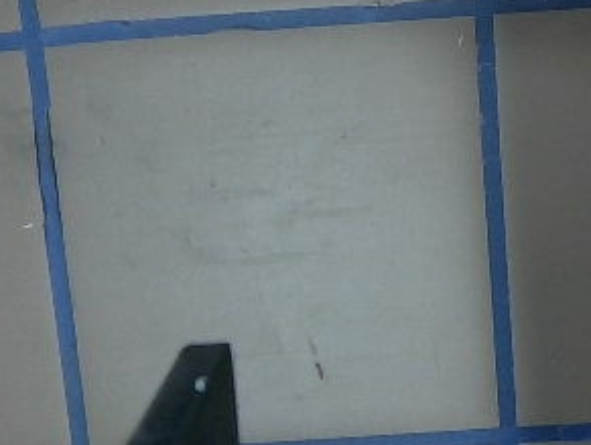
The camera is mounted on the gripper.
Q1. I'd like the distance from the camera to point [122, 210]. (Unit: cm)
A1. 52.7

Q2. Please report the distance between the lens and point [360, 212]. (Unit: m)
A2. 0.506

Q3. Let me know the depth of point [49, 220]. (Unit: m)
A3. 0.535

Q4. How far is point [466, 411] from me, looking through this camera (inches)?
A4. 20.6

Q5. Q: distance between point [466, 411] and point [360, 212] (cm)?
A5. 12.4

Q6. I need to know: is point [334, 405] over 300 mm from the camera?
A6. yep

